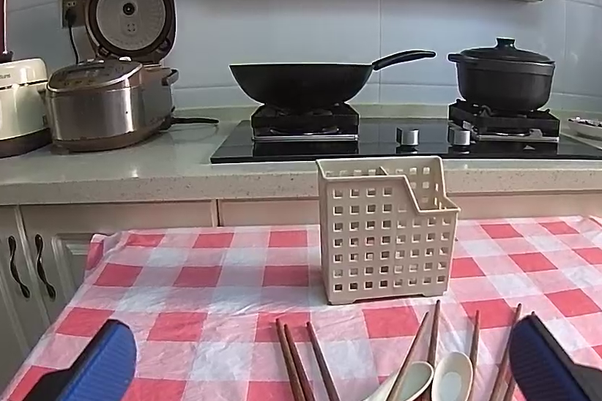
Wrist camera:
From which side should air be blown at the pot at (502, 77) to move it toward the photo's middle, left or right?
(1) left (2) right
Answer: (2)
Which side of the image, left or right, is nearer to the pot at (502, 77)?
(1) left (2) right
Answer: (2)
